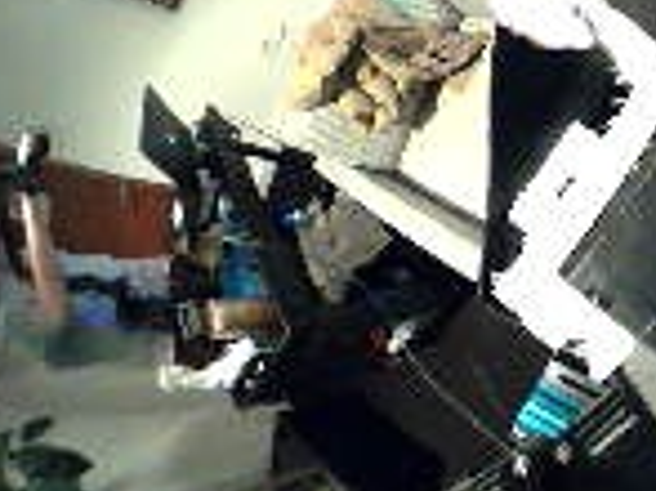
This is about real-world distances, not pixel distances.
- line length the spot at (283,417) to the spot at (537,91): 1598 mm
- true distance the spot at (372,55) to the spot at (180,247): 925 mm
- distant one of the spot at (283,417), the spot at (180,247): The spot at (283,417)
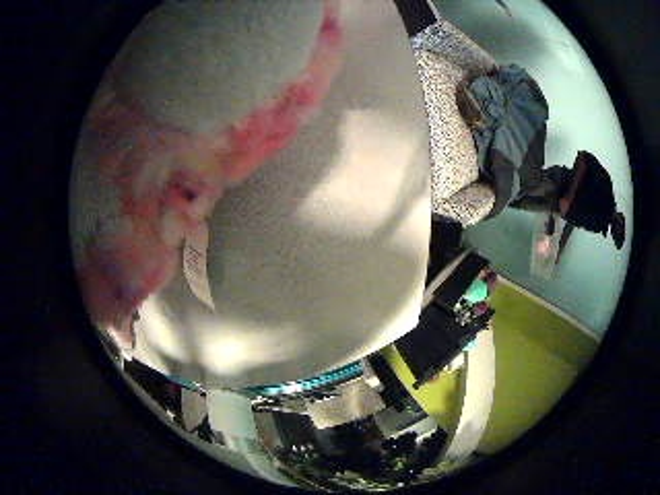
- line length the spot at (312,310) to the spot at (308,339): 35 mm
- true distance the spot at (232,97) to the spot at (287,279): 95 mm
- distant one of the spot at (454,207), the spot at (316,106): The spot at (454,207)
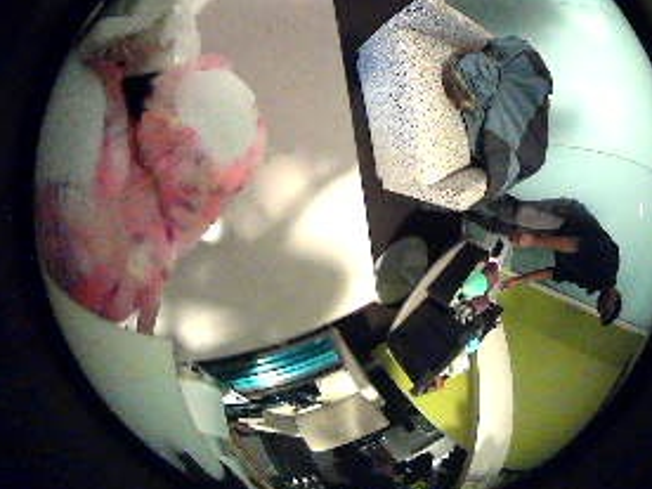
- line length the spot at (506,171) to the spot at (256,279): 915 mm
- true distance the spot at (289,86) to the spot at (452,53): 921 mm
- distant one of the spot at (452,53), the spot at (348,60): The spot at (348,60)
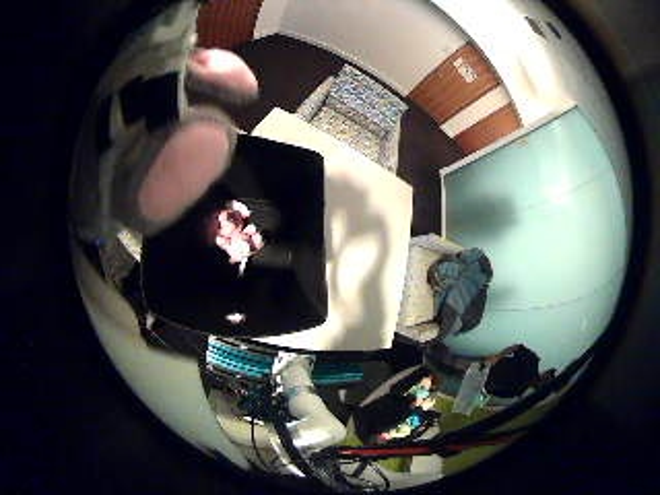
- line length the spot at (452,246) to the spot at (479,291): 491 mm
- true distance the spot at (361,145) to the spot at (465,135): 4334 mm
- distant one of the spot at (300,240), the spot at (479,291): The spot at (479,291)
